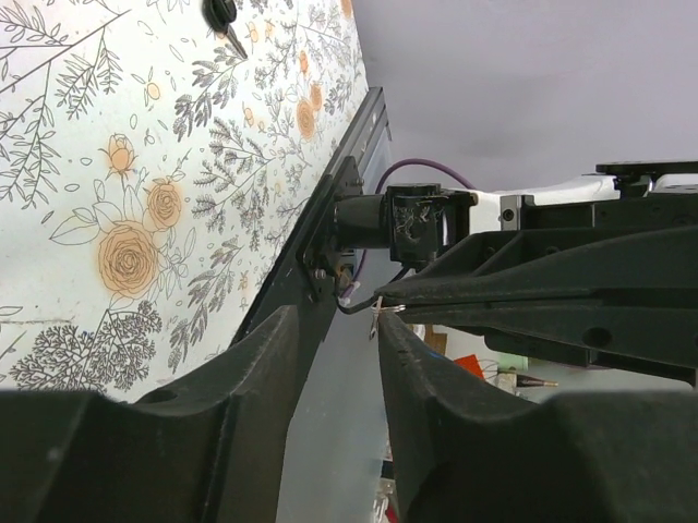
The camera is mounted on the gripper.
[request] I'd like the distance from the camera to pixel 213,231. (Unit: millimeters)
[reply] Approx. 295 mm.
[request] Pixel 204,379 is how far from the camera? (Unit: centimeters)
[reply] Approx. 8 cm.
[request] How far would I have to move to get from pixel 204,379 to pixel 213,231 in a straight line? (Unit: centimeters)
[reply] Approx. 22 cm.
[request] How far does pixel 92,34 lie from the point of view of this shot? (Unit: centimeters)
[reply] Approx. 21 cm.
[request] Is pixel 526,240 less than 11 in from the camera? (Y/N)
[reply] Y.
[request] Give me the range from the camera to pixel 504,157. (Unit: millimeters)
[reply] Approx. 692 mm.
